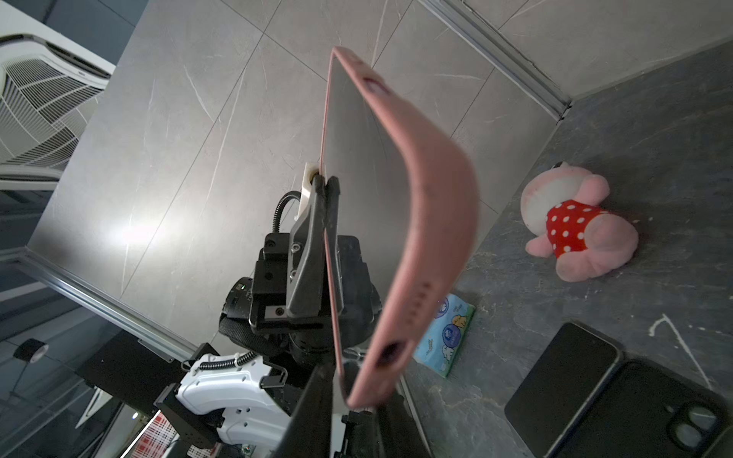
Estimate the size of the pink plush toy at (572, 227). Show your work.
Physical size ≈ 15.8 cm
Edge pixels: (541, 173), (601, 275)
Size in the image = sqrt((601 - 541)^2 + (275 - 173)^2) = 118 px
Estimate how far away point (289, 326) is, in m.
0.18
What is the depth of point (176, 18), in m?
0.60
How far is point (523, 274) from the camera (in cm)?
44.2
